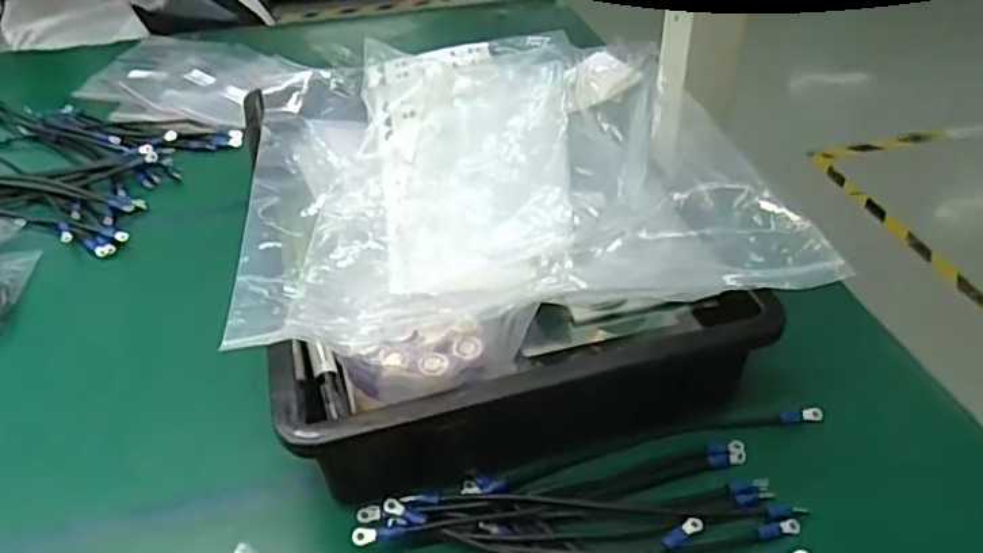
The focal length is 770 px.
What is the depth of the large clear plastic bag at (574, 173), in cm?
57.1
